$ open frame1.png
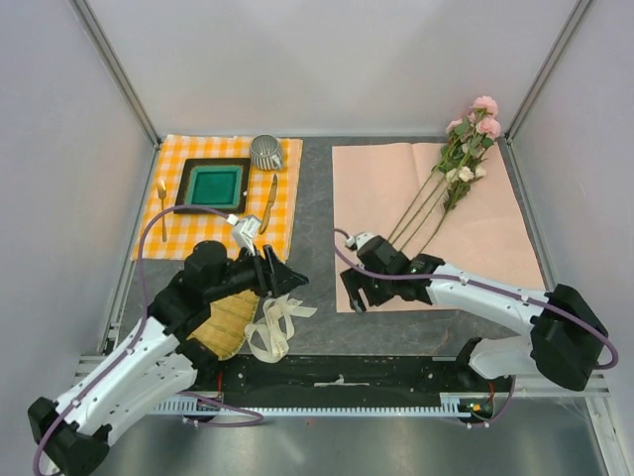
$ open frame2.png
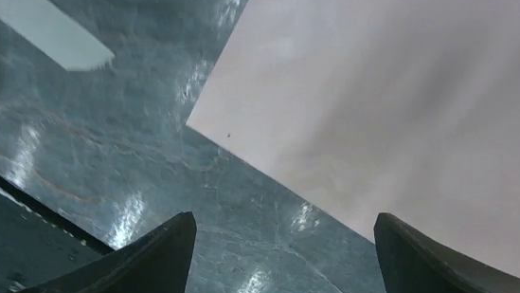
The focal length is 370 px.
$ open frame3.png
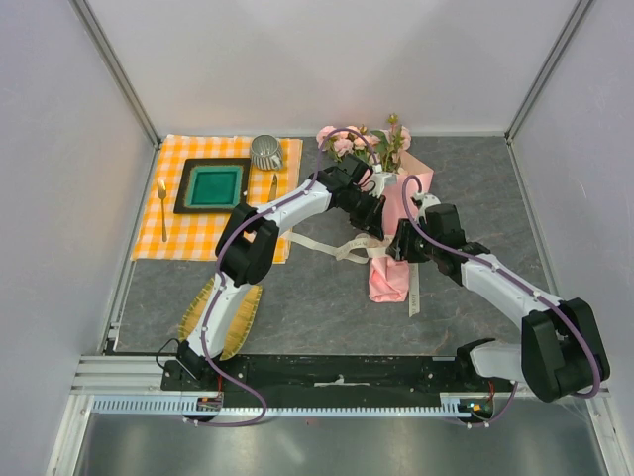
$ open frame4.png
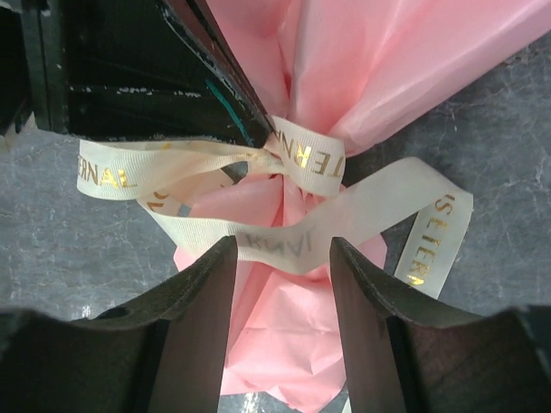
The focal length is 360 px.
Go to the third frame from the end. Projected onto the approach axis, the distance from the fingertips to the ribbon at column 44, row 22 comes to 10.3 cm.
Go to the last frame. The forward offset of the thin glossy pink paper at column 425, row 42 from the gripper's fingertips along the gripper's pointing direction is 4.5 cm.
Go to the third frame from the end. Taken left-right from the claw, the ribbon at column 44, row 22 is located 12.5 cm to the left.
